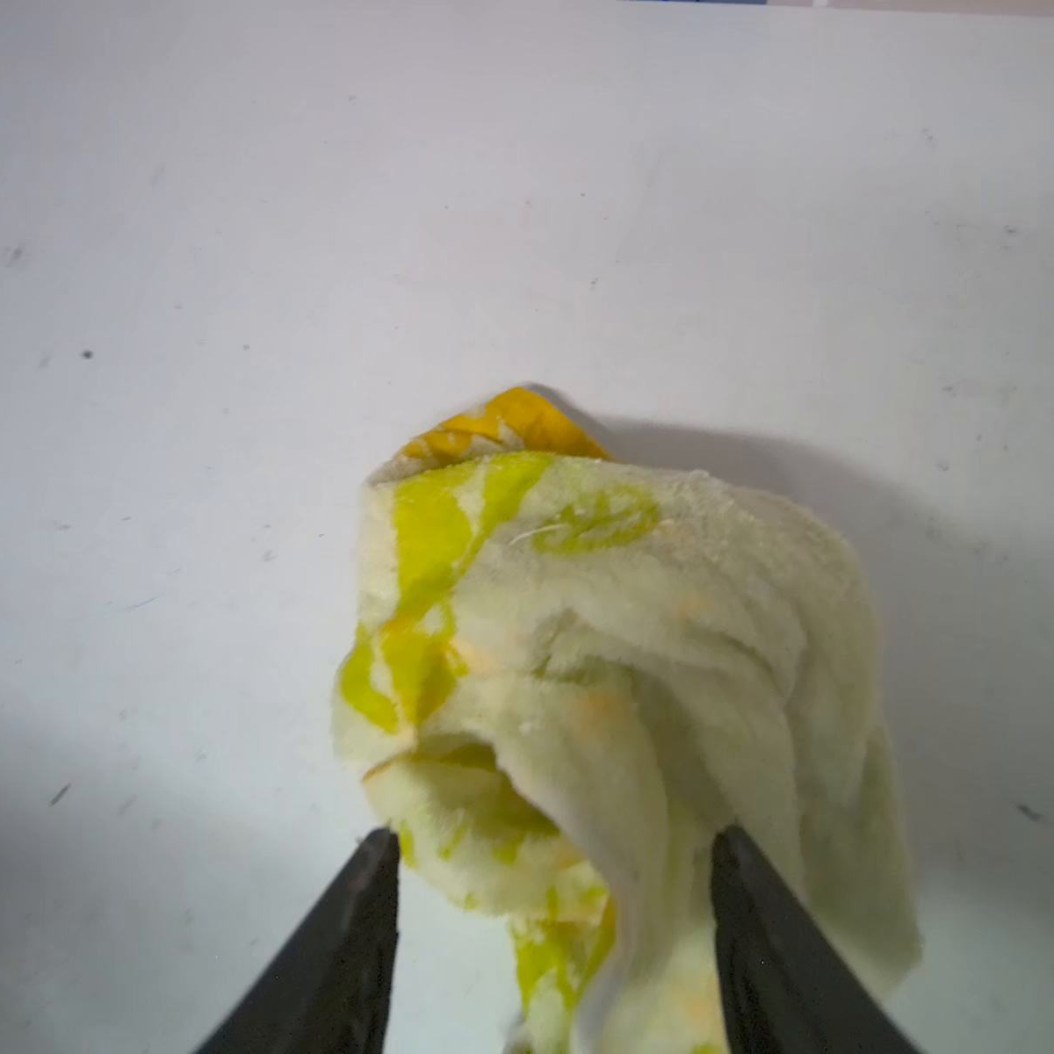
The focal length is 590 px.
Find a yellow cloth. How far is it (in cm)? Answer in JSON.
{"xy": [628, 620], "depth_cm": 13.5}
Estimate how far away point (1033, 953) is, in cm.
15.5
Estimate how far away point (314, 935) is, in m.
0.07
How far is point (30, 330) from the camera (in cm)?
30.4
